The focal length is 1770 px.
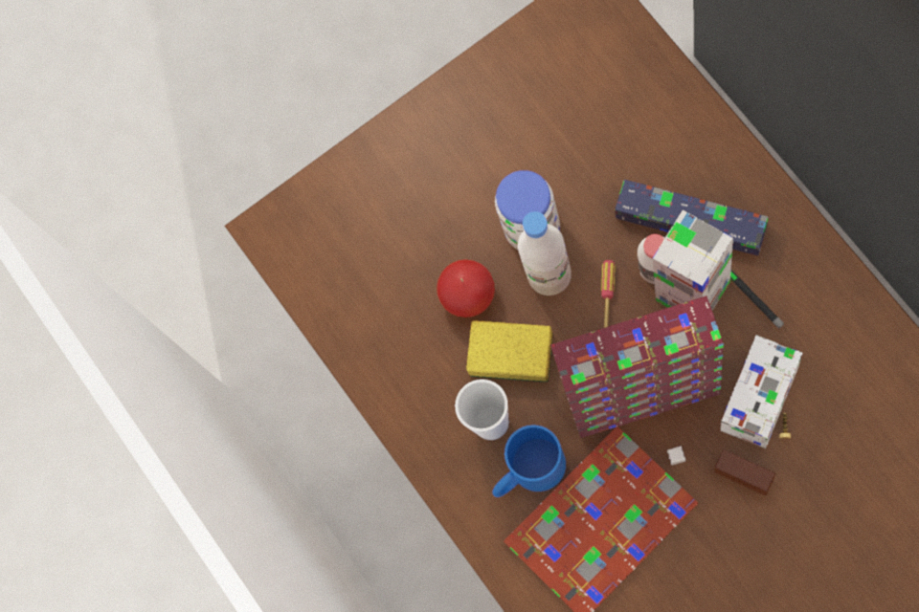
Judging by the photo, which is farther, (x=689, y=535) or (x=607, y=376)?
(x=689, y=535)

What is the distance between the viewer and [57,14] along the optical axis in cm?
337.0

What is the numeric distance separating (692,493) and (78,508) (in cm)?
125.9

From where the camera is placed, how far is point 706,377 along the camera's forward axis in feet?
7.31

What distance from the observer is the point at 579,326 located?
2401 millimetres

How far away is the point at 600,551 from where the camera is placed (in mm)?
2308

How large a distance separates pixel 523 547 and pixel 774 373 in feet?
1.31

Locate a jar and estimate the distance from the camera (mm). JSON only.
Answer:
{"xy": [524, 201], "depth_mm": 2312}

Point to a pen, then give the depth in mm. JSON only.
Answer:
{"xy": [756, 299], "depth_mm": 2368}

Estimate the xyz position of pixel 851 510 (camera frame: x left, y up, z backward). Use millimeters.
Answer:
(-508, -265, -2290)

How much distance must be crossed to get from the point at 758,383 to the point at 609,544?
0.29 metres

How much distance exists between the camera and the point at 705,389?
2295 mm

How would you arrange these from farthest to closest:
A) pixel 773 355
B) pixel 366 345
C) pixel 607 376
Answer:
pixel 366 345, pixel 773 355, pixel 607 376

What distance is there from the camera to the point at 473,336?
7.811 ft

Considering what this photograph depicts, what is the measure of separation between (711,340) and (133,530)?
4.501ft

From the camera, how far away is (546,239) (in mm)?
2237

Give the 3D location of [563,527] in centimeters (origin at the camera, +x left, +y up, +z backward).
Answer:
(-13.6, -29.1, -232.2)

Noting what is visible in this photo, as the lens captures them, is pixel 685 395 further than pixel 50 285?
Yes

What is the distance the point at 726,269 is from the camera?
2.29m
